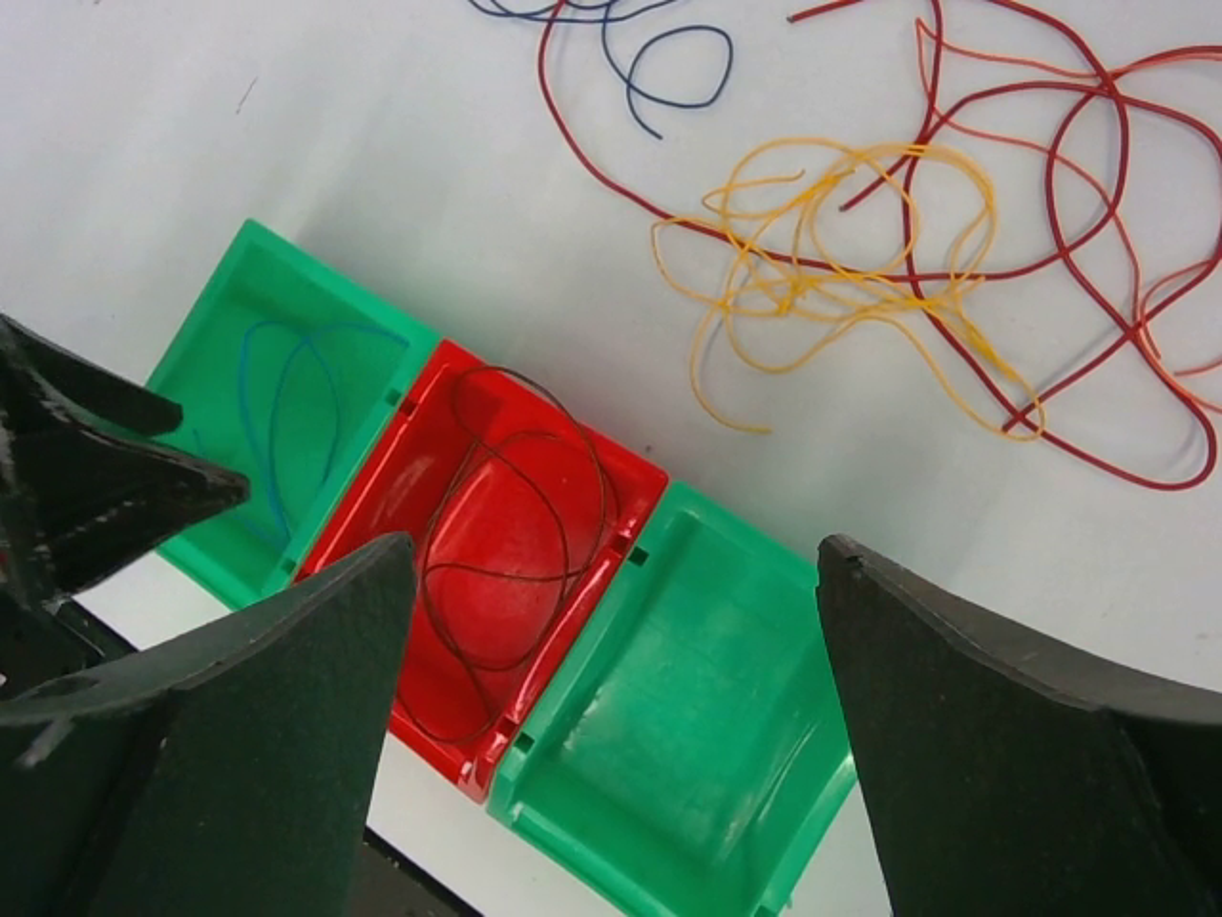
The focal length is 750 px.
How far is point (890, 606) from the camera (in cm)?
10.8
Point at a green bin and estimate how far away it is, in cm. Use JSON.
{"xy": [676, 768], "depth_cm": 36.4}
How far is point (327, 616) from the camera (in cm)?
10.4
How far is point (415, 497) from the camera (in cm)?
36.6
